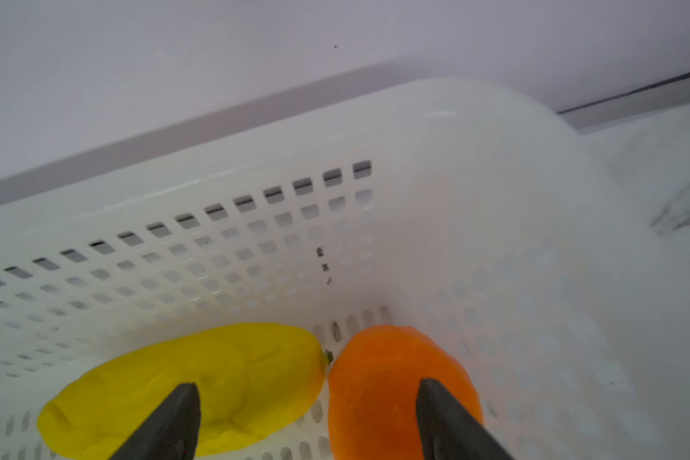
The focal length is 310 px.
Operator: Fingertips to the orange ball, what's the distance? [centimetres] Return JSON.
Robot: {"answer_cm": 3.9}
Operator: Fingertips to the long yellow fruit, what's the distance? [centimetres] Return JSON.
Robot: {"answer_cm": 4.0}
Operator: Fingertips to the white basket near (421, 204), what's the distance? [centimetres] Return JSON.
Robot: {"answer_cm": 7.6}
